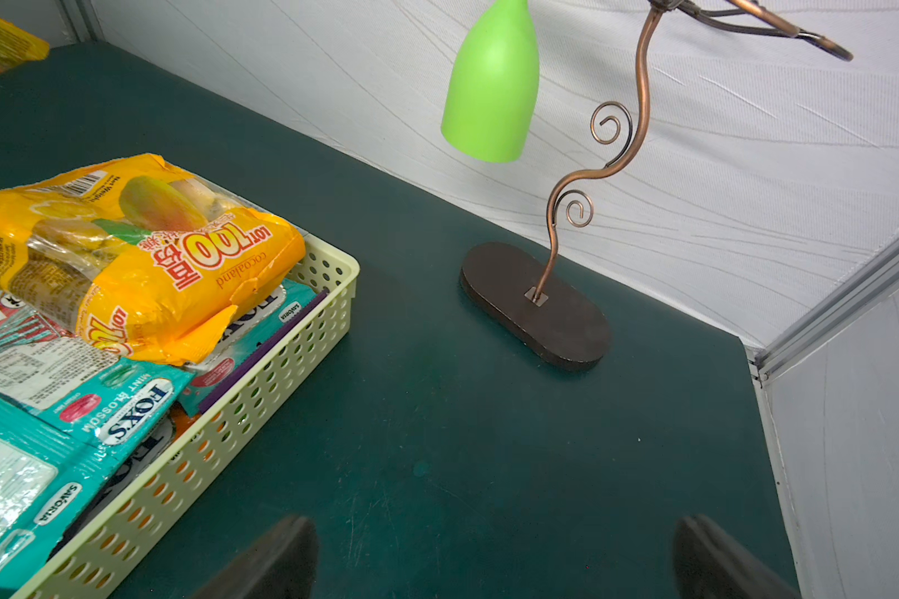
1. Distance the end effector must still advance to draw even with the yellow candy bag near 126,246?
18.0 cm
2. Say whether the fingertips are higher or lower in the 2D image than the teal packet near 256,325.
lower
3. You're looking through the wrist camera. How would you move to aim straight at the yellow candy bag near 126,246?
24.5 cm left, then 2.0 cm up
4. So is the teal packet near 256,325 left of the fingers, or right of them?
left
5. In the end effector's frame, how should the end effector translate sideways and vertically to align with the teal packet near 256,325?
20.4 cm left, then 5.6 cm down
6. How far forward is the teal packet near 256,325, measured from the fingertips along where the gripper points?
22.3 cm
